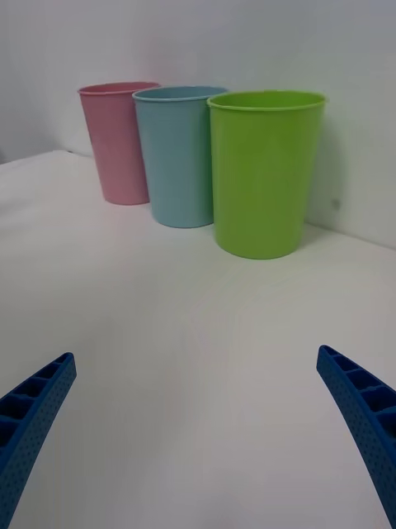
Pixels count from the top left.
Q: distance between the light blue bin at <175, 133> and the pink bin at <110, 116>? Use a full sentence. Measured in 3D, the distance from the light blue bin at <175, 133> to the pink bin at <110, 116> is 170 mm.
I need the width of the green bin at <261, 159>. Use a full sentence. The width across the green bin at <261, 159> works out to 140 mm.
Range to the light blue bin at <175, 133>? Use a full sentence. In camera coordinates, the light blue bin at <175, 133> has a depth of 507 mm.
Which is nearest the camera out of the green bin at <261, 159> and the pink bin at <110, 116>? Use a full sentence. In the depth comparison of the green bin at <261, 159> and the pink bin at <110, 116>, the closer one is the green bin.
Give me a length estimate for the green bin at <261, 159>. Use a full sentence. Measured end to end, the green bin at <261, 159> is approximately 268 mm.
